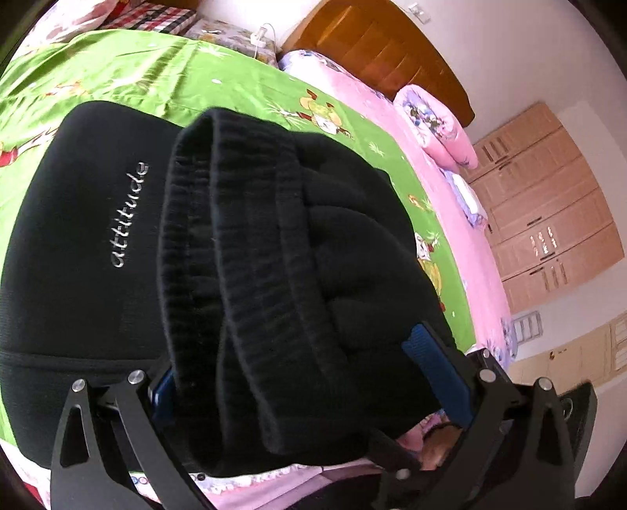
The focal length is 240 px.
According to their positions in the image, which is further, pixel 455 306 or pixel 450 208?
pixel 450 208

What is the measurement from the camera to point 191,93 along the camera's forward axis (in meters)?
0.205

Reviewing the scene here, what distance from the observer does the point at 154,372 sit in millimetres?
69

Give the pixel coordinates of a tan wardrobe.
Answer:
(549, 220)

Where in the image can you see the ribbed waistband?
[243, 243]

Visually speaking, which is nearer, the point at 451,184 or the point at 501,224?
the point at 451,184

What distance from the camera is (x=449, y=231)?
0.866 m

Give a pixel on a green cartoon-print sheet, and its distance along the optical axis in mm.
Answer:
(165,75), 190 mm

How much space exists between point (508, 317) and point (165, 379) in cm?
193.8

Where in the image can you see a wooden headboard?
(376, 51)

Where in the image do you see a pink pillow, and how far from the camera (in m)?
(439, 122), 1.119 m

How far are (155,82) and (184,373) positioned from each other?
0.298 meters

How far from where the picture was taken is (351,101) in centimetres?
84.2

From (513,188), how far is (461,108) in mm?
1067

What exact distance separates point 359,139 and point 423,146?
3.506 feet

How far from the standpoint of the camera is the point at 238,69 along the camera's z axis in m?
0.285

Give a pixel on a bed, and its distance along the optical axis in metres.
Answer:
[451,165], 1.355 metres

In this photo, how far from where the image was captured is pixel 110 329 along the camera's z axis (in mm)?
89

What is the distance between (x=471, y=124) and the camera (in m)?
1.852

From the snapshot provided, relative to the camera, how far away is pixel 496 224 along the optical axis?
6.662ft

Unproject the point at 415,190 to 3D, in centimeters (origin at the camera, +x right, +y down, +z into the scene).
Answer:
(23.4, -15.4, 49.8)

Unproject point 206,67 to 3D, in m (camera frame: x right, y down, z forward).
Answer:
(-0.152, -0.274, 0.241)

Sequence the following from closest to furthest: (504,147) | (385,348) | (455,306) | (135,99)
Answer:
(385,348), (135,99), (455,306), (504,147)
